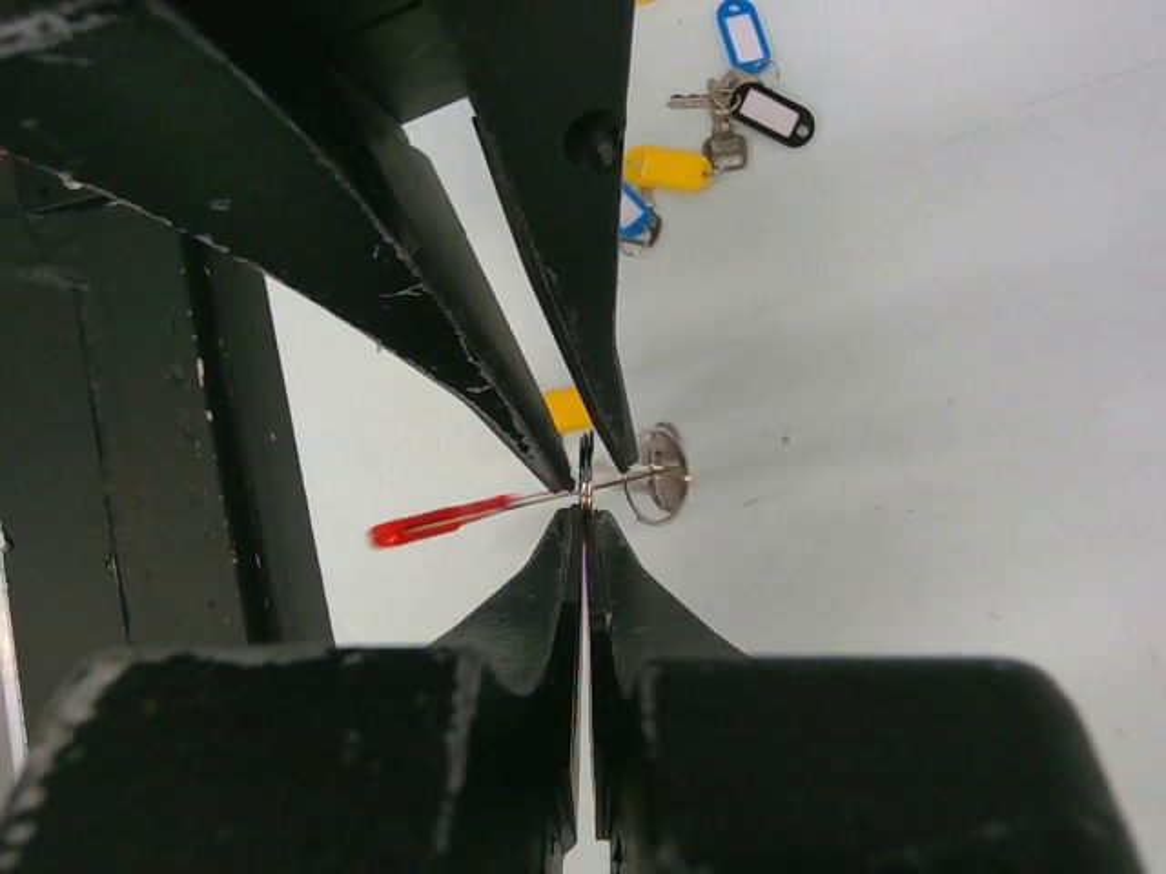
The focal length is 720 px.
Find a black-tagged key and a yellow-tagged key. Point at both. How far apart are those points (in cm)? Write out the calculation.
Black-tagged key: at (758, 108), depth ≈ 37.8 cm
Yellow-tagged key: at (649, 164), depth ≈ 37.9 cm
Gap in the image plane ≈ 6.6 cm
Depth gap = 37.9 − 37.8 = 0.1 cm
Distance = √(gap in the image plane² + depth gap²) = √(6.6² + 0.1²) = 6.6 cm
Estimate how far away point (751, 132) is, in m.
0.385
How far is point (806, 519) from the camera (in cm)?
35.9
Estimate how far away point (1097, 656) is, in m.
0.346
